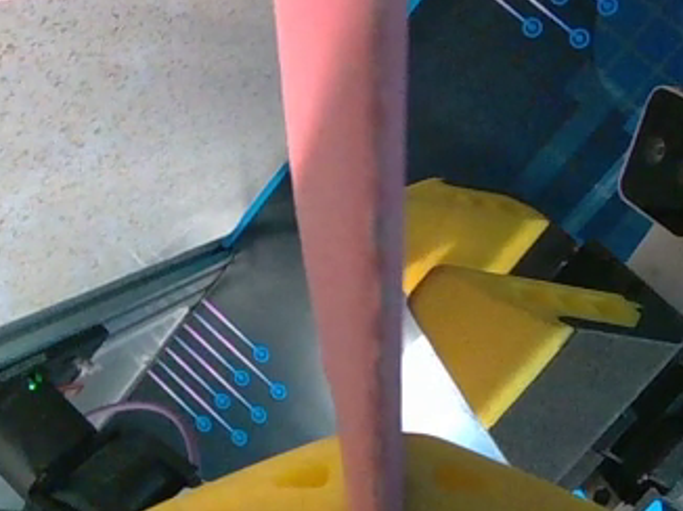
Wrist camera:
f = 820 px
1. Please report how much more distance separates the camera from the point at (x=604, y=105) than from the point at (x=501, y=292).
A) 11 inches
B) 20 inches
B
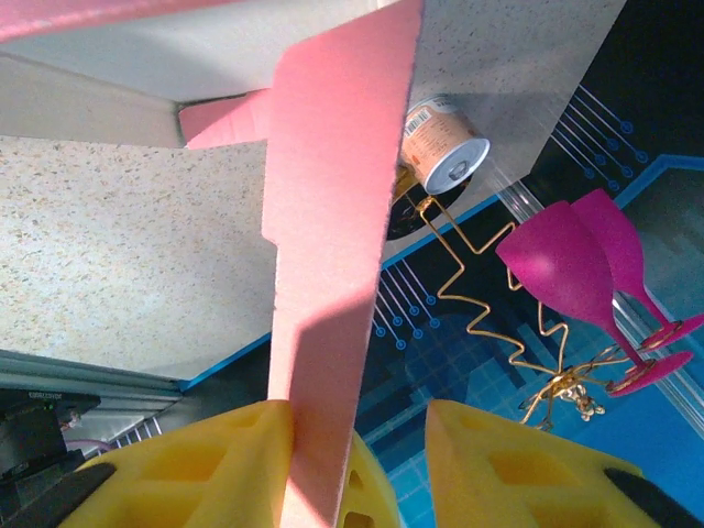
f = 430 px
2. Please report how much more distance separates the camera from the point at (x=414, y=310) than from the point at (x=199, y=338).
A) 8 inches
B) 2 inches
C) 4 inches
A
